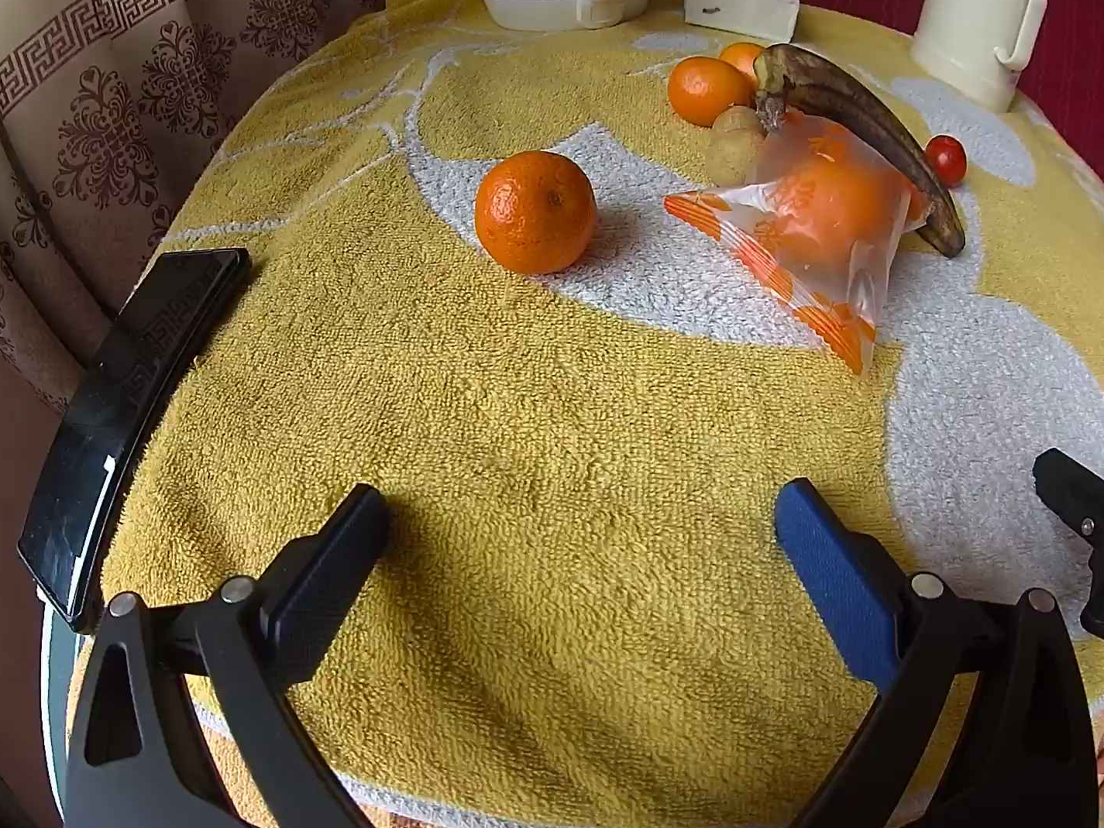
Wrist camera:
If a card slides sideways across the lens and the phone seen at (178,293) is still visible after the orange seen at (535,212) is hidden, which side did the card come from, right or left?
Right.
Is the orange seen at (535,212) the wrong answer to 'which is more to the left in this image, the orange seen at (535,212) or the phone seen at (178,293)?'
Yes.
